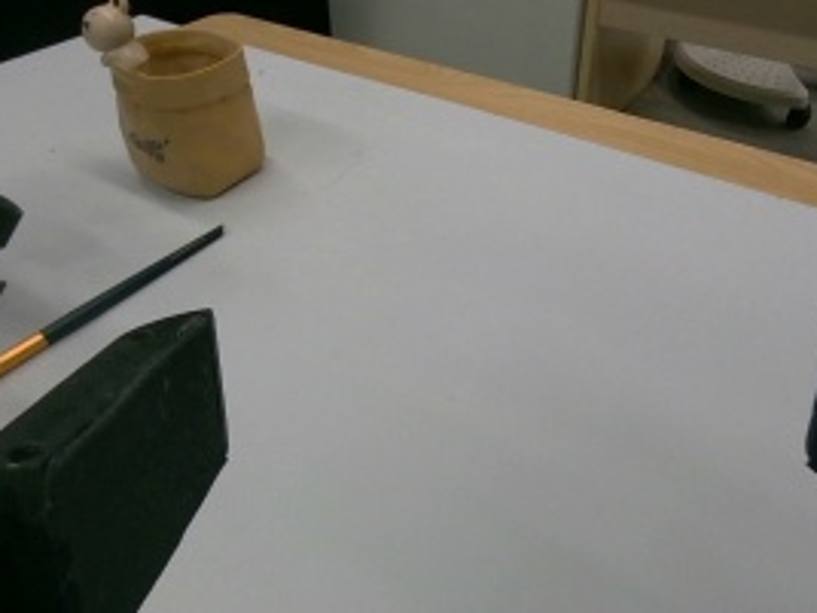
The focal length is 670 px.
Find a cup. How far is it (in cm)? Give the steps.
Pixel: (184, 114)
Edges: (168, 31), (207, 197)
Size in the image = √((207 - 168)² + (197 - 31)²) = 171 px
Physical size ≈ 9.9 cm
Depth = focal length · physical size / size in the image = 670 · 9.9 / 171 = 38.8 cm
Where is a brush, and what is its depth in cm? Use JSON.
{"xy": [86, 309], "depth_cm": 31.4}
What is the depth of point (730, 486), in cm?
24.5
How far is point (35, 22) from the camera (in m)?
0.89
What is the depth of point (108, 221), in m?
0.38
